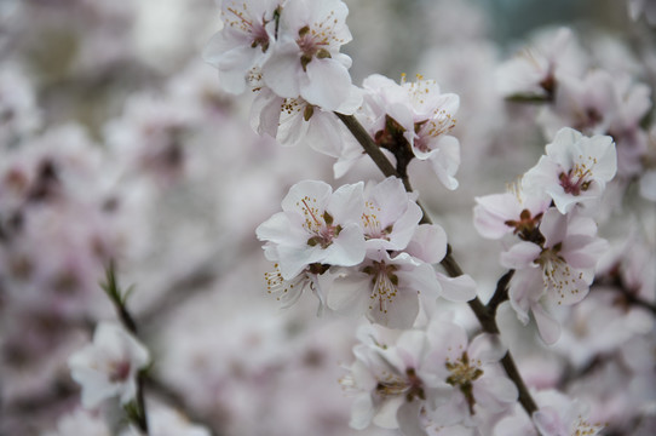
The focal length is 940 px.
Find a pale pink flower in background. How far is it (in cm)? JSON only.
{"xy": [553, 268], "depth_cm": 32.1}
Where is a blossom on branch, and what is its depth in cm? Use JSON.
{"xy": [315, 228], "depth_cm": 30.6}
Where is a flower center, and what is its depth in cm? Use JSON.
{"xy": [464, 377], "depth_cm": 32.4}
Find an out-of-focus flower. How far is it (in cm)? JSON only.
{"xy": [108, 366], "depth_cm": 39.0}
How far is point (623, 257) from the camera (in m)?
0.437
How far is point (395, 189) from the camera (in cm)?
30.2
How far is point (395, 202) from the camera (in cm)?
30.2
